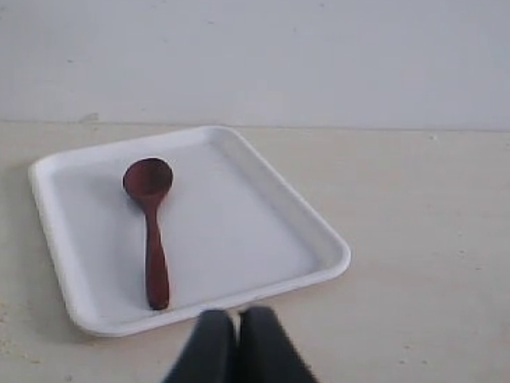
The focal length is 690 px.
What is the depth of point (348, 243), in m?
0.511
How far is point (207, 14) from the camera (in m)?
0.645
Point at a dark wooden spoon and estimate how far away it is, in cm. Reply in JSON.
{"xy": [150, 175], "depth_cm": 57.6}
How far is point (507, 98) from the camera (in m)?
0.662
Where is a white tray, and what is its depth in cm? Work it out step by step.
Location: (246, 241)
Endpoints: (52, 255), (293, 190)
Span in pixels = √((293 − 52)² + (255 − 190)²) = 250 px
Actual span ≈ 19.5 cm
Depth = focal length × actual span / span in pixels = 690 × 19.5 / 250 = 53.8 cm
